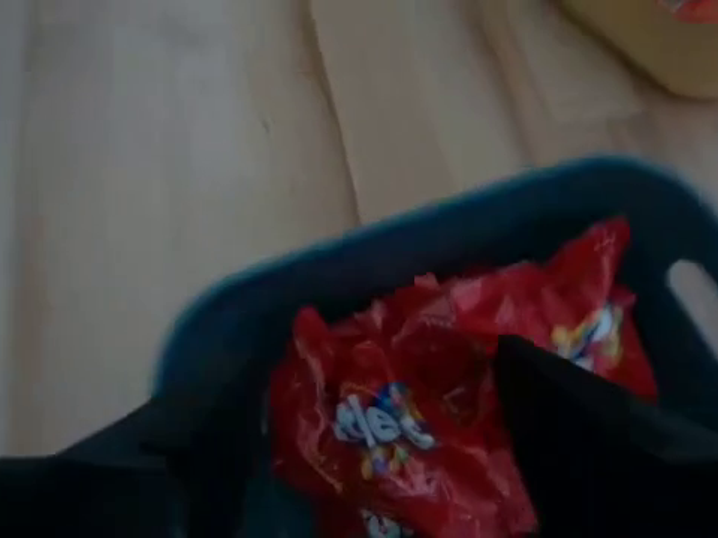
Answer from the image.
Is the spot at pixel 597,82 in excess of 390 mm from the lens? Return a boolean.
False
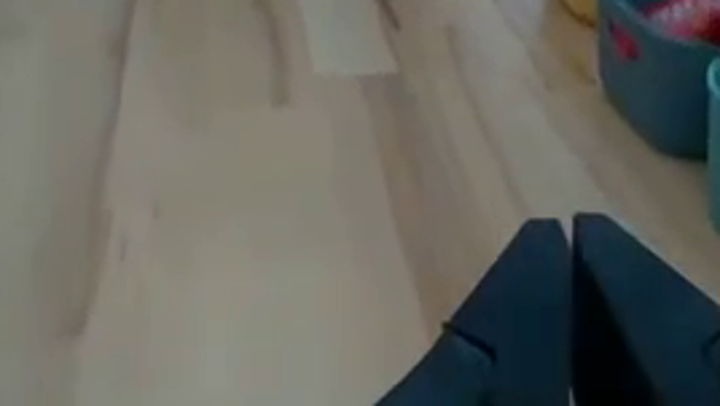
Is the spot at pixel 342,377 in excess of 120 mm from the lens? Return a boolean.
True
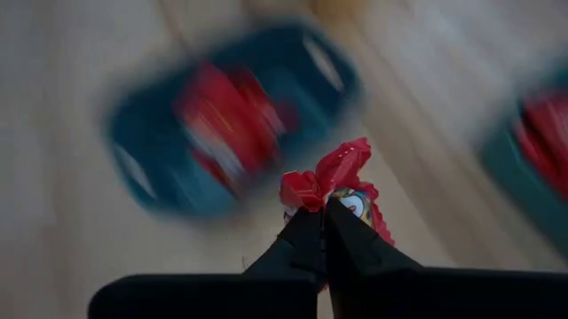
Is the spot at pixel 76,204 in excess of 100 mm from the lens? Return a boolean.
True
